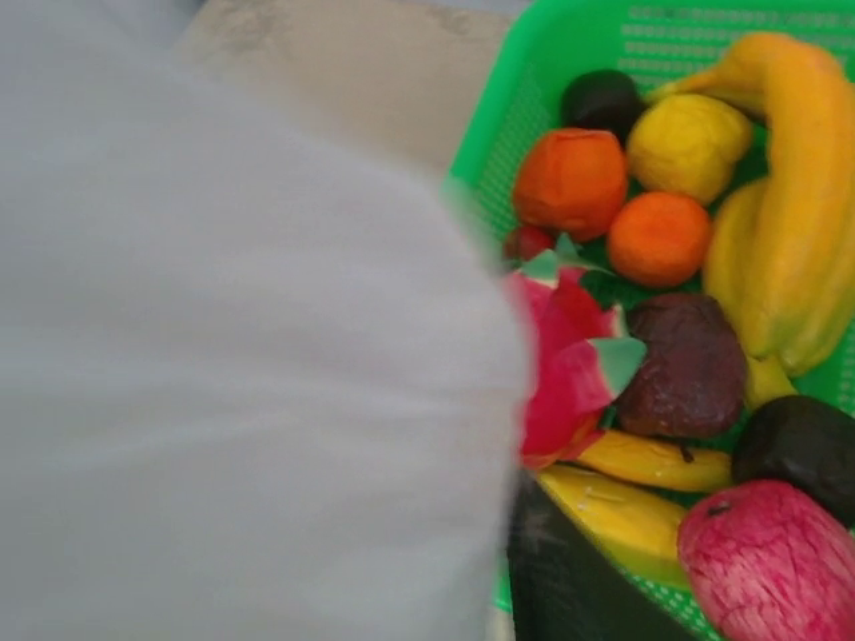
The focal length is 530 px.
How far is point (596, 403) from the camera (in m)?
0.226
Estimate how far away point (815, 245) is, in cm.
24.4
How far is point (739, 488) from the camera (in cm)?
23.8
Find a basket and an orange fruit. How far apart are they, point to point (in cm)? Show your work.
Basket: at (657, 40), depth ≈ 34.8 cm
Orange fruit: at (660, 234), depth ≈ 31.7 cm
Offset across the image ≈ 13.5 cm
Depth offset = 34.8 - 31.7 = 3.1 cm
Total distance = sqrt(offset across the image^2 + depth offset^2) = sqrt(13.5^2 + 3.1^2) = 13.9 cm
